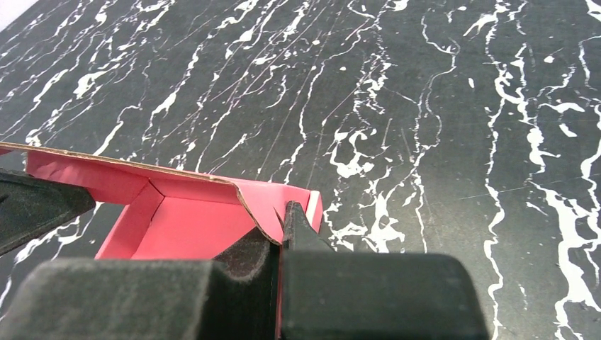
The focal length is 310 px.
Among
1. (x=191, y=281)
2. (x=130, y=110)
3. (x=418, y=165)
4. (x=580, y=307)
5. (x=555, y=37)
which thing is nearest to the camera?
(x=191, y=281)

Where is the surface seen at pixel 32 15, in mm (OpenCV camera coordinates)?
(-410, -240, 464)

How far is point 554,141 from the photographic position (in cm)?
19.5

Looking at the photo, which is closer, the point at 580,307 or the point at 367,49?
the point at 580,307

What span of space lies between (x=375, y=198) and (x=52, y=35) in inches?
19.38

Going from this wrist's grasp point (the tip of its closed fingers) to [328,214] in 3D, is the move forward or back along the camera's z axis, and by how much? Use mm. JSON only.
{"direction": "forward", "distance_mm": 51}

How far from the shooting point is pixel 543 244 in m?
0.166

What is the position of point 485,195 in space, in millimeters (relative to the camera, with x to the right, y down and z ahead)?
(113, 14, 186)

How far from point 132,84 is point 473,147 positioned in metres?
0.324

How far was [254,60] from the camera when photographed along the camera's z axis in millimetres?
300

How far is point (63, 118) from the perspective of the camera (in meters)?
0.314

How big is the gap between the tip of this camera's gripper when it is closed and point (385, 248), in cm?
7.2

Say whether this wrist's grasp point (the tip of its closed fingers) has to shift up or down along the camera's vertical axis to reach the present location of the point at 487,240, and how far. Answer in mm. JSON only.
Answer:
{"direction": "down", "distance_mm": 21}

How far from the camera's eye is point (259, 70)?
0.290 m

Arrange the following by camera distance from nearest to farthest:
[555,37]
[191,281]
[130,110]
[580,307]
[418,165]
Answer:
[191,281] → [580,307] → [418,165] → [555,37] → [130,110]

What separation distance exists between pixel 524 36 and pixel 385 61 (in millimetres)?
110

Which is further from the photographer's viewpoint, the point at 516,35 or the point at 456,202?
the point at 516,35

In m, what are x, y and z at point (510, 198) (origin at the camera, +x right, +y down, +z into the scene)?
(0.126, 0.015, 0.182)

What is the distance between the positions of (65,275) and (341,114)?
0.225 metres

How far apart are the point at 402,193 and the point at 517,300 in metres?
0.081

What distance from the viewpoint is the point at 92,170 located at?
16.9 cm

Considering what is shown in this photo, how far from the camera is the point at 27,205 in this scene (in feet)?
0.485

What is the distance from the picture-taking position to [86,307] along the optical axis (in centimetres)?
3.0

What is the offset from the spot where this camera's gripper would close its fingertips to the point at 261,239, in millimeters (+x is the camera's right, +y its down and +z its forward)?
(-4, 3, -55)

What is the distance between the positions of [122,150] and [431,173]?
0.255 m

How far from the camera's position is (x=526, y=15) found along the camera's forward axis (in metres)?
0.257

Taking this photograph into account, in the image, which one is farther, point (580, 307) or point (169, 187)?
point (169, 187)
